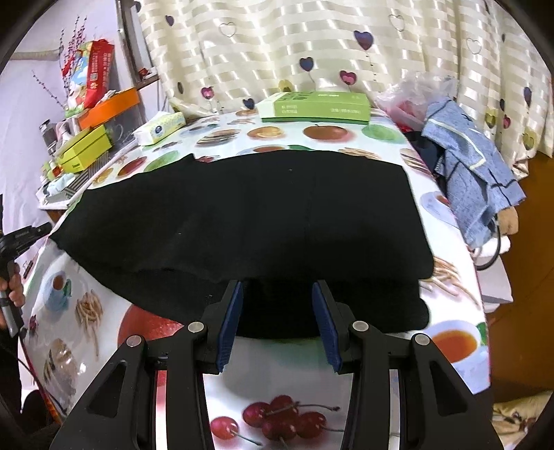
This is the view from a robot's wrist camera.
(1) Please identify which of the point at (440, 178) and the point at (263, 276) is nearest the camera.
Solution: The closer one is the point at (263, 276).
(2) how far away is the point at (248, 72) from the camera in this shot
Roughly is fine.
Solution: The depth is 48 cm.
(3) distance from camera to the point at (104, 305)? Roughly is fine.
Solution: Around 15 cm.
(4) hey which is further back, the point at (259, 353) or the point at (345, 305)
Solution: The point at (259, 353) is more distant.
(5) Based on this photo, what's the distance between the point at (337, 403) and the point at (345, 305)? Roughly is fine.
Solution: Best guess: 6 cm.
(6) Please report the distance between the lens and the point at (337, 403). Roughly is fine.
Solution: Around 9 cm.
